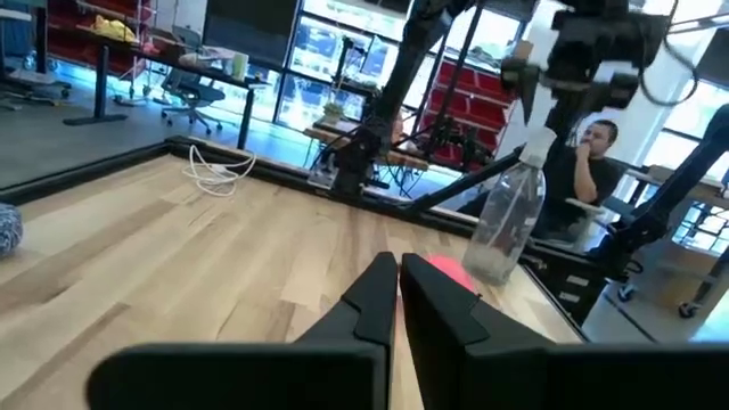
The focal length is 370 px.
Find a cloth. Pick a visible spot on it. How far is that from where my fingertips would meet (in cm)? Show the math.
Where the fingertips would meet: at (401, 274), depth ≈ 11.0 cm
Cloth: at (11, 222), depth ≈ 35.1 cm
Forward = object depth - fingertip depth = 35.1 - 11.0 = 24.1 cm
Right of the fingertips ≈ -35.2 cm
Down from the fingertips ≈ -0.7 cm
Distance = √(forward² + right² + down²) = √(24.1² + (-35.2)² + (-0.7)²) = 42.7 cm
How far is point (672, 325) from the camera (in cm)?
308.8
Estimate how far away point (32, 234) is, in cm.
40.8
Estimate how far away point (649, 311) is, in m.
3.26
